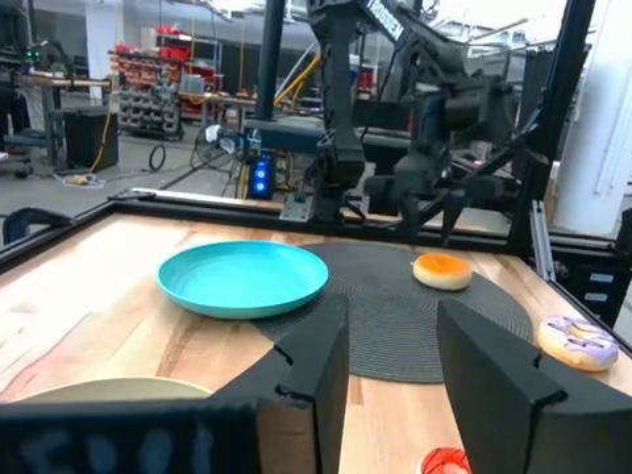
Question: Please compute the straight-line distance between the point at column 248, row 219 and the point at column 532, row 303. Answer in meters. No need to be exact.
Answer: 0.44 meters or so.

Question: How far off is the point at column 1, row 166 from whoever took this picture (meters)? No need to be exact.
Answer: Estimated at 3.46 meters.

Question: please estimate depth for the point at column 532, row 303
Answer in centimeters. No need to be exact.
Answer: Close to 52 centimeters.

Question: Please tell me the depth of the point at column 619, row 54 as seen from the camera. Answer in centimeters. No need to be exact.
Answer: Somewhere near 255 centimeters.

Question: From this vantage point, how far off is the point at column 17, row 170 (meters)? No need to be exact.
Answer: About 3.35 meters.

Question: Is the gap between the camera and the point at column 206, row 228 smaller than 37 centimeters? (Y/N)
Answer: N

